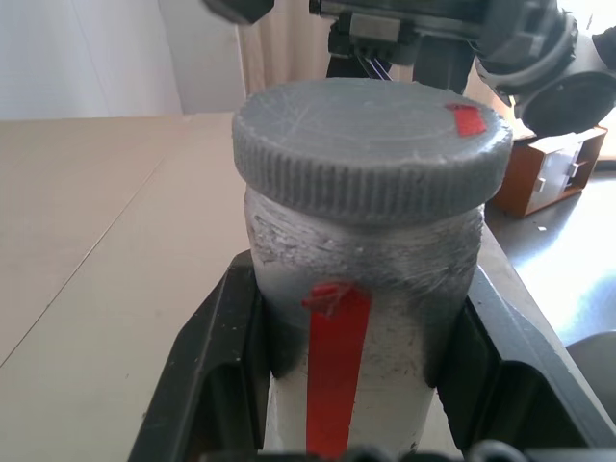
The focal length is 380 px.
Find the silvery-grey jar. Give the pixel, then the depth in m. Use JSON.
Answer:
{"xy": [358, 290], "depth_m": 0.059}

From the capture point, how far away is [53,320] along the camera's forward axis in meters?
0.295

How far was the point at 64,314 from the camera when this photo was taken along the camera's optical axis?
0.300m

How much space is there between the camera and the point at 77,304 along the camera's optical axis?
308 mm

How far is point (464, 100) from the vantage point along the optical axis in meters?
0.071

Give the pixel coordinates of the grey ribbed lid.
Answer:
(371,135)

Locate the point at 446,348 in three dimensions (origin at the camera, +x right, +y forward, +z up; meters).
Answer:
(0.027, 0.074, -0.023)

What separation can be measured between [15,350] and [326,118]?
1.049 ft

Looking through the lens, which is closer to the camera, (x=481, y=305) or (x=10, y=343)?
(x=481, y=305)

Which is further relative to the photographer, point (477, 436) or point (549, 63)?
point (549, 63)

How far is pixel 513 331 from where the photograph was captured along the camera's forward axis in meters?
0.064

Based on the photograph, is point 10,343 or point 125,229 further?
point 125,229

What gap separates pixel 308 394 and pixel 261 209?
0.039 metres

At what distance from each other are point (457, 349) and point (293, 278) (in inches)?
1.40

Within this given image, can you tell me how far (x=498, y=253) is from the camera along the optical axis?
330mm

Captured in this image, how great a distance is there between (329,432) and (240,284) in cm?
3.8

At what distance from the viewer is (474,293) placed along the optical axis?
7.2 centimetres

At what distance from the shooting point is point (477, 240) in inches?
2.52

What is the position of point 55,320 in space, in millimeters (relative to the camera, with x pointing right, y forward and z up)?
(-200, 294, -70)
